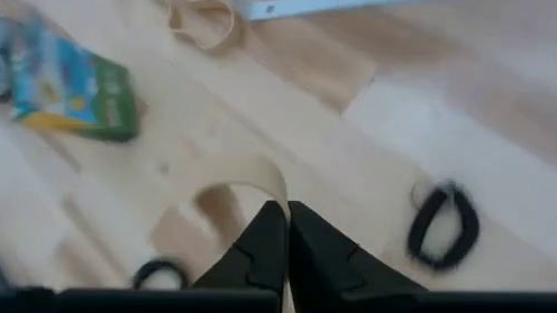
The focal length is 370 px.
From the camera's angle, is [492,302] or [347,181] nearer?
[492,302]

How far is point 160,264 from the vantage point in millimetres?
294

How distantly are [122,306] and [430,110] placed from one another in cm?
25.2

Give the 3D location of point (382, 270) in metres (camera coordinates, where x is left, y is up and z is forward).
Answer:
(-0.018, -0.020, 0.066)

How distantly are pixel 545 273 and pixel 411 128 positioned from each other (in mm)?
112

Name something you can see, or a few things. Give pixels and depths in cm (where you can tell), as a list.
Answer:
- tan rubber band [227, 178]
- table [474, 118]: 24.4 cm

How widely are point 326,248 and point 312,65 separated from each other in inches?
8.91

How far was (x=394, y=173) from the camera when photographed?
10.01 inches

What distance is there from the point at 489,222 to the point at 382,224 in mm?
62

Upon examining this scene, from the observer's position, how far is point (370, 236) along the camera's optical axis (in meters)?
0.254

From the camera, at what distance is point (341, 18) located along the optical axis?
28.0cm

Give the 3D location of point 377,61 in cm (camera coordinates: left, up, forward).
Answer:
(-7.1, 6.9, 26.8)

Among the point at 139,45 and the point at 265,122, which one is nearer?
the point at 265,122

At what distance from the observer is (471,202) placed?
0.237 metres

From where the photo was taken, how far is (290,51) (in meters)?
0.290

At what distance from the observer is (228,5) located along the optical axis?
0.312 meters

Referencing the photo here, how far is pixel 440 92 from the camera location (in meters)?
0.253

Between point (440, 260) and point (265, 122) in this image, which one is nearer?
point (440, 260)
